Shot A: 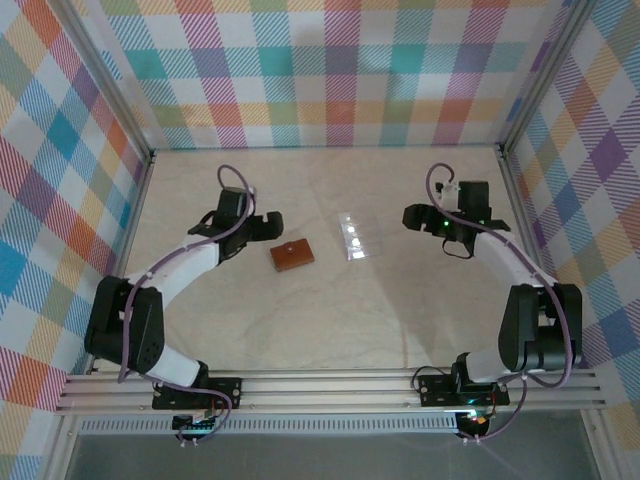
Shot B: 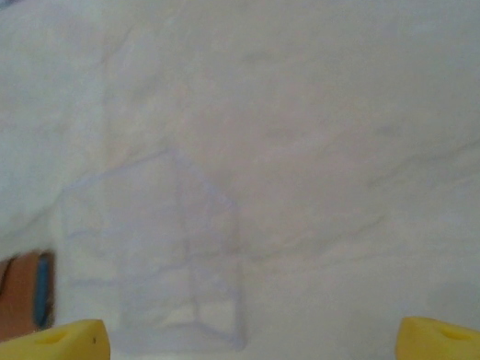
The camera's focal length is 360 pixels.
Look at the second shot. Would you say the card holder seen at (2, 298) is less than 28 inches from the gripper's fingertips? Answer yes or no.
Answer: yes
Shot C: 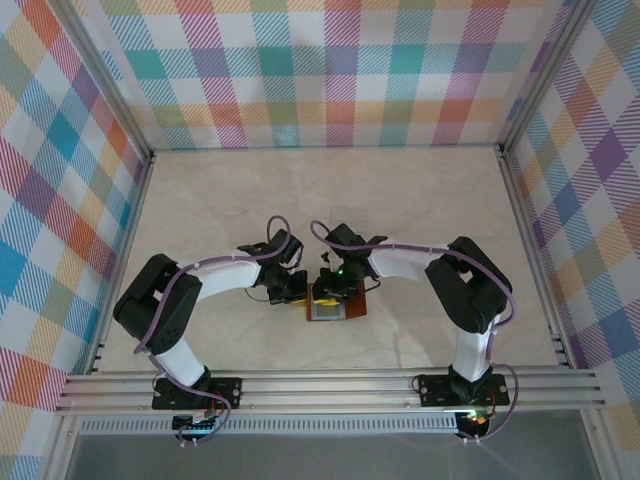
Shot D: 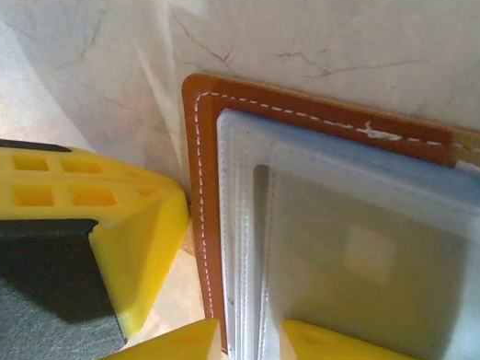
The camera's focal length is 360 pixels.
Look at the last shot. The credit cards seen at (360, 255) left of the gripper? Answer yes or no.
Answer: no
